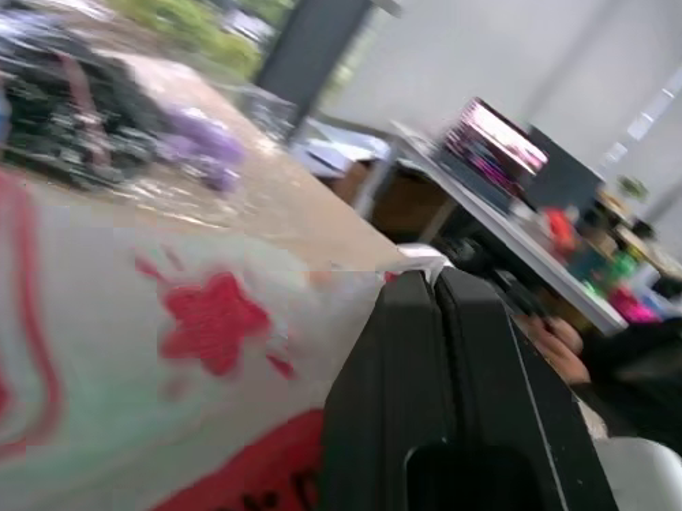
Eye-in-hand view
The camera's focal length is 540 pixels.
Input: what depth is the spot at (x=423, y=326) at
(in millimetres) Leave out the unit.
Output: 73
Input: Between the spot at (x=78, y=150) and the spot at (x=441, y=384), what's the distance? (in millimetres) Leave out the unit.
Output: 419
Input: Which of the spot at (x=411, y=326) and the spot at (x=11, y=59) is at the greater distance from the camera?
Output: spot at (x=11, y=59)
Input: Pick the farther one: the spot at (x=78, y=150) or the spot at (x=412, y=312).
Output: spot at (x=78, y=150)
